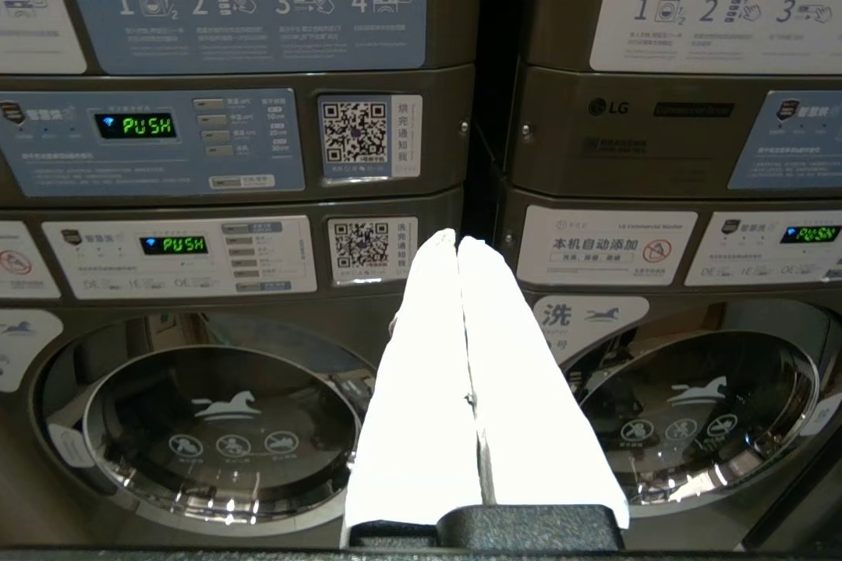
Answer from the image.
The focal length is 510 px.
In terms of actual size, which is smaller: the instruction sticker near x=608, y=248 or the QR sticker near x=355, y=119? The QR sticker.
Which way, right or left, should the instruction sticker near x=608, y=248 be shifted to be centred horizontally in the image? Left.
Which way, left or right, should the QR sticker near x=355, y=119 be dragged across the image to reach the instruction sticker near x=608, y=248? Right.
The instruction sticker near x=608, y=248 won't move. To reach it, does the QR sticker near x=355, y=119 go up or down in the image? Down.
